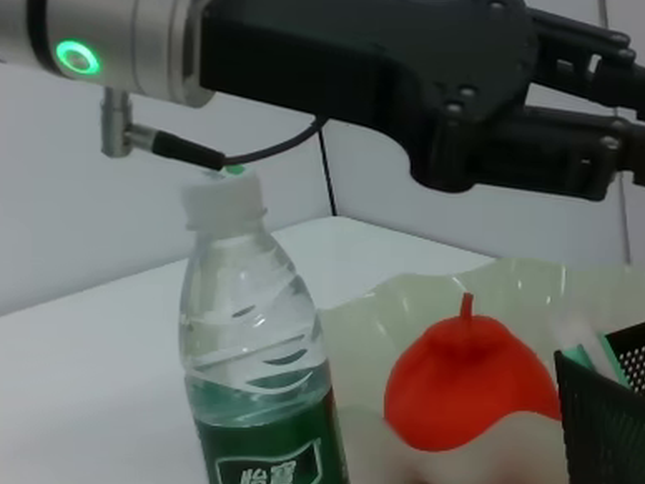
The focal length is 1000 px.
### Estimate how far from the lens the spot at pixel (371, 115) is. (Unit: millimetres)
297

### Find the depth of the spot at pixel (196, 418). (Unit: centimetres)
41.2

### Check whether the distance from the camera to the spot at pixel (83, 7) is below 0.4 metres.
yes

